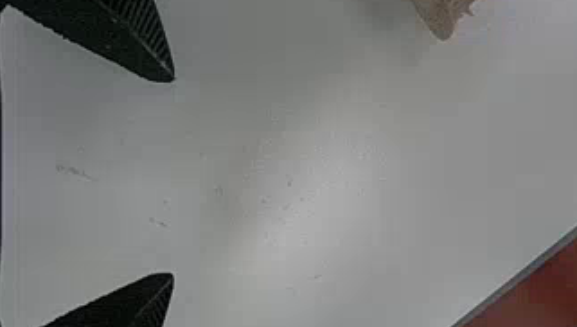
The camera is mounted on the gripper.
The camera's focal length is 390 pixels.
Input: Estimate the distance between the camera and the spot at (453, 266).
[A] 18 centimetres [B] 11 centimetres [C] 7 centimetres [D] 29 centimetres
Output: [D]
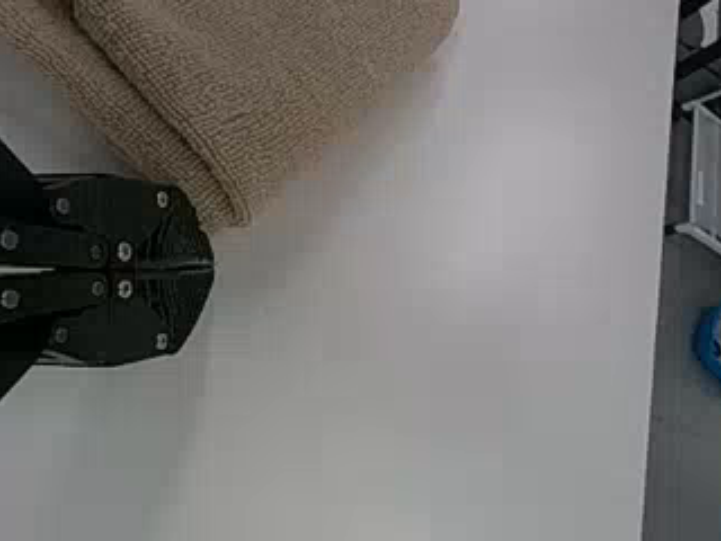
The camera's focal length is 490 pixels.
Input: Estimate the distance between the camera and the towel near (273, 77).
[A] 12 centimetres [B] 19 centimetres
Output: [B]
